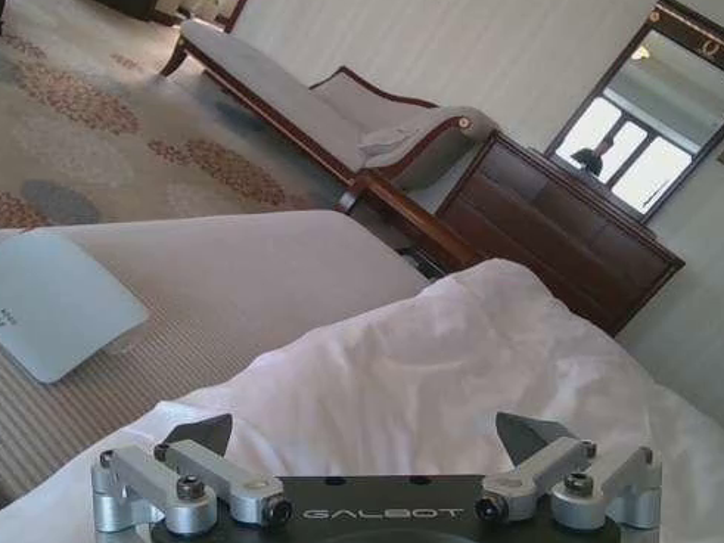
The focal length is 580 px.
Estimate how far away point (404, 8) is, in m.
3.669
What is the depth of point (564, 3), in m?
3.291
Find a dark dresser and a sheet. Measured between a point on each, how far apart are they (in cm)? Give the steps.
Dark dresser: at (527, 211), depth ≈ 309.2 cm
Sheet: at (395, 388), depth ≈ 65.7 cm
Gap in the image plane ≈ 109.7 cm
Depth gap = 309.2 − 65.7 = 243.5 cm
Straight-line distance = √(gap in the image plane² + depth gap²) = √(109.7² + 243.5²) = 267.1 cm
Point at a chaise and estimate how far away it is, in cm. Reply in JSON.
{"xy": [342, 121], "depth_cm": 355.9}
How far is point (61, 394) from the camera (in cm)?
62.1
